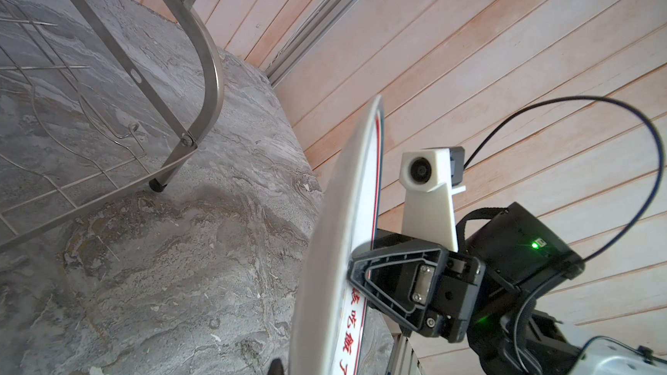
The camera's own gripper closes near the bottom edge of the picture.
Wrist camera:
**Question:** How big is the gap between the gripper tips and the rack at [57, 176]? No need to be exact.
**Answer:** Approximately 25 centimetres

